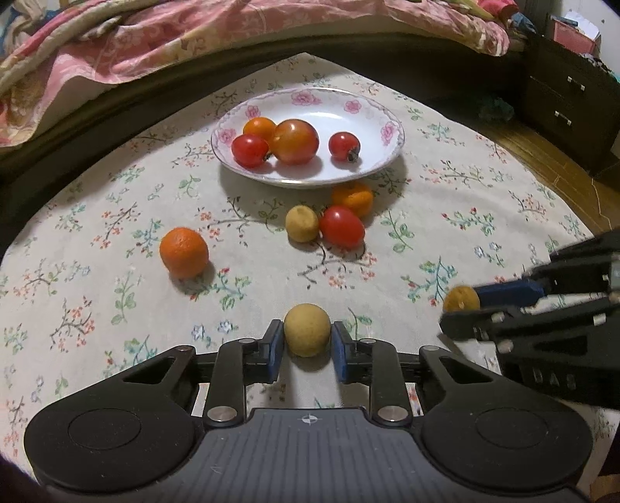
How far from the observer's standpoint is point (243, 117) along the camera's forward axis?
0.286m

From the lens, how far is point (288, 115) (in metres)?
0.307

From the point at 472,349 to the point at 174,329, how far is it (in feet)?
0.663

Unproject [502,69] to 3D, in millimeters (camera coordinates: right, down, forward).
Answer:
(724, -730, 739)

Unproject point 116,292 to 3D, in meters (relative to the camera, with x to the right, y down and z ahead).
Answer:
(-0.154, 0.025, 0.189)

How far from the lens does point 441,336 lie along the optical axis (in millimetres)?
175

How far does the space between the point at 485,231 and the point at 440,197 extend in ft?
0.177

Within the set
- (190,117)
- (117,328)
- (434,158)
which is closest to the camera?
(117,328)

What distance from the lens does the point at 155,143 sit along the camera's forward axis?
1.002 ft

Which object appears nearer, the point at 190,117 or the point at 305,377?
the point at 305,377

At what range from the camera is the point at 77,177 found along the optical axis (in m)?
0.275

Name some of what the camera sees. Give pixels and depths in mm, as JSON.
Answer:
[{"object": "pink quilt", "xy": [155, 39], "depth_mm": 237}, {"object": "tomato", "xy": [342, 226], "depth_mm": 201}, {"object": "small yellow fruit", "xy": [301, 223], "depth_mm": 203}, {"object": "mandarin", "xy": [353, 197], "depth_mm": 214}, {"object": "flowered white plate", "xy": [388, 155], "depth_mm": 236}, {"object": "round yellow-brown fruit", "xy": [307, 329], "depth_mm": 145}]

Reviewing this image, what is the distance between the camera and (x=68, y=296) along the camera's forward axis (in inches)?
7.20

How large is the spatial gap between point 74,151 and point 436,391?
42.2 centimetres

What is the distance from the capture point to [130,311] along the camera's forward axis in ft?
0.595

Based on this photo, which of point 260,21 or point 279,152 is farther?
point 260,21

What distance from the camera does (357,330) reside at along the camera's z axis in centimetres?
17.9

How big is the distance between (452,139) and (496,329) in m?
0.277
